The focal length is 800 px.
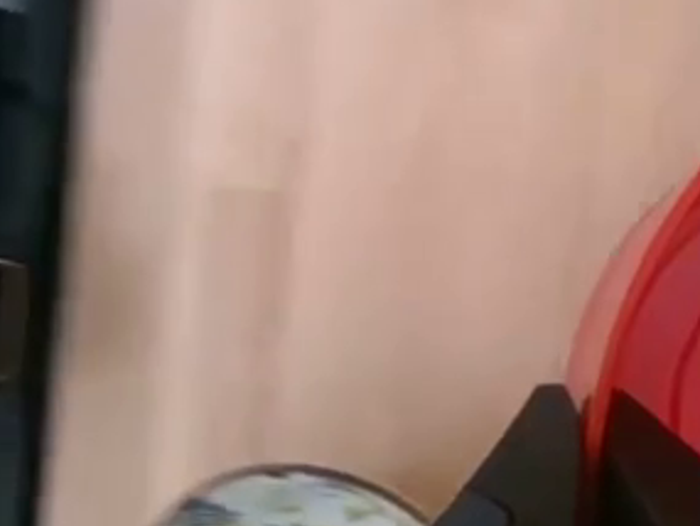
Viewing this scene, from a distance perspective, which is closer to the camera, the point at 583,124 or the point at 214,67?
the point at 583,124

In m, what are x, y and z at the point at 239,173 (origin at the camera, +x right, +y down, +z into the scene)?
(-0.036, -0.031, 0.289)

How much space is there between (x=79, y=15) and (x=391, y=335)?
17.2cm

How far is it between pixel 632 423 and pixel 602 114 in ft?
0.553

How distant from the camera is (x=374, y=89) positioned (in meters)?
0.270

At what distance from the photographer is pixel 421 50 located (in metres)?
0.264

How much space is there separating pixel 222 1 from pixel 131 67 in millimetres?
43

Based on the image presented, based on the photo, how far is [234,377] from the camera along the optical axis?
283 mm

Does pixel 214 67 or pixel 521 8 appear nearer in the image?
pixel 521 8

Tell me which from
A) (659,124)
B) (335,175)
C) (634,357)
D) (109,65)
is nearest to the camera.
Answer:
(634,357)

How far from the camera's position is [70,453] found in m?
0.312

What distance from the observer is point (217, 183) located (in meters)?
0.293

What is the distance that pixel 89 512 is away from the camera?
306 millimetres

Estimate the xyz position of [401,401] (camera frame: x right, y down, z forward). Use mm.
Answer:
(17, 45, 257)

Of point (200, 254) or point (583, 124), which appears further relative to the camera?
point (200, 254)

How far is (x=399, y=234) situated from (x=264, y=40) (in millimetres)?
85

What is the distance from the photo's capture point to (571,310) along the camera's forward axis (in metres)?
0.235

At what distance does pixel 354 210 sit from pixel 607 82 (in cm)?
9.1

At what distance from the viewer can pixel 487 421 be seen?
0.799ft

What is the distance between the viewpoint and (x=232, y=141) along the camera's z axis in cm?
29.2

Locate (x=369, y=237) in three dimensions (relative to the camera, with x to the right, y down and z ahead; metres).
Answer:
(0.008, -0.008, 0.266)

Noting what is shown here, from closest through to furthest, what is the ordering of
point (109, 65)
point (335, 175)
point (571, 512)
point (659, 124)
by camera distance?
point (571, 512), point (659, 124), point (335, 175), point (109, 65)

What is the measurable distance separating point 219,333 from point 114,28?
0.395 feet
